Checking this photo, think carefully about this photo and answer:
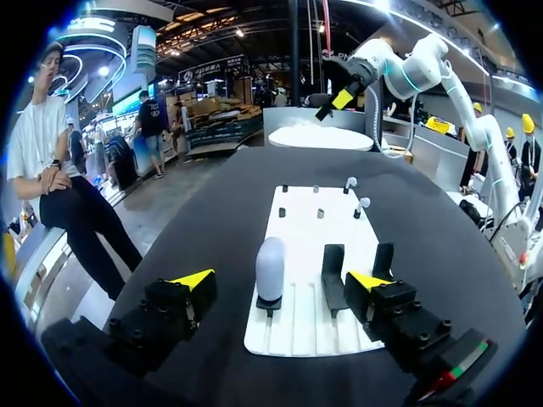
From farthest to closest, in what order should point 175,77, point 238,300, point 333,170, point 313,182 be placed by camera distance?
point 175,77
point 333,170
point 313,182
point 238,300

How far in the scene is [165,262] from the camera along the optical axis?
0.194 metres

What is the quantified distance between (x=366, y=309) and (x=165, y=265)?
0.227 meters

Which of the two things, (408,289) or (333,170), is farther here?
(333,170)

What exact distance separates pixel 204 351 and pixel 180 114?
147.99 inches

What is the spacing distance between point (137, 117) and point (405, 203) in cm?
280.9

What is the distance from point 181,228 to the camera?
10.16 inches

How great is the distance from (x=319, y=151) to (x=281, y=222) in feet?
1.419

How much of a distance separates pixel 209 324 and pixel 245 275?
0.226 feet

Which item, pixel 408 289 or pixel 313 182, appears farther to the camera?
pixel 313 182

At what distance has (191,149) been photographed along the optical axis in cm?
277.6

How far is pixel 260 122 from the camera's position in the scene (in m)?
3.272

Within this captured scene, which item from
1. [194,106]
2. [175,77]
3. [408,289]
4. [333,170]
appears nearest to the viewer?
[408,289]

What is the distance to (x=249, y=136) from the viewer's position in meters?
2.878

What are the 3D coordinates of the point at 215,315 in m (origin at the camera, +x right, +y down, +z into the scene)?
(-0.061, 0.103, 0.141)

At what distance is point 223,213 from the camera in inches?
11.64

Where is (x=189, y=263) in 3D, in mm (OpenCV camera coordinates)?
(-113, 70, 197)

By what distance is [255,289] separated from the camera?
6.59 inches

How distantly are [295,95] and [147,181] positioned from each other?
2.649m

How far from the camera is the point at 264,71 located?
4.050 m

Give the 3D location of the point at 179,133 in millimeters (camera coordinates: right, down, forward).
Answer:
(-1895, -1399, 2790)

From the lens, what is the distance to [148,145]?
6.359 ft

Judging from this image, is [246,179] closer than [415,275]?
No
